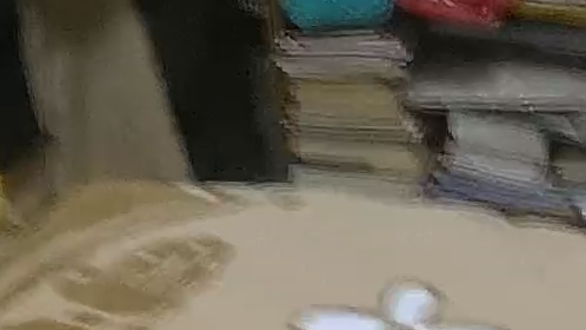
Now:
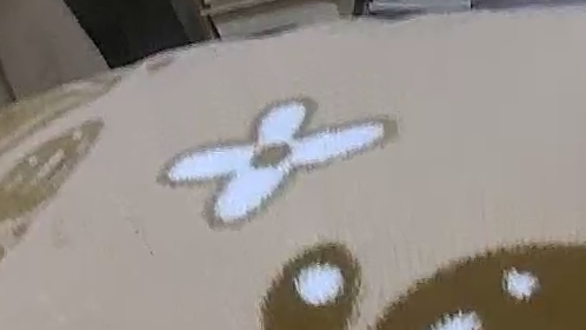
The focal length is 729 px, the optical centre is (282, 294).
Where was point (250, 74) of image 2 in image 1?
[378, 243]
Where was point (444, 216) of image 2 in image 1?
out of view
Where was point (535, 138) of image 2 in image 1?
out of view
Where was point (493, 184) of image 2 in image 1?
out of view
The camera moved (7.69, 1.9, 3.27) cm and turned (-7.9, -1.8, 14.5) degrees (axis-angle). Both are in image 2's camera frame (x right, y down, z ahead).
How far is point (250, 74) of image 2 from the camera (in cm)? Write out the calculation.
Match in image 1: (378, 243)
Lens distortion: too large to triangulate
Estimated depth ≈ 41.5 cm
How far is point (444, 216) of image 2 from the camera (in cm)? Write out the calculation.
Match in image 1: out of view, so can't triangulate
Estimated depth ≈ 27.2 cm
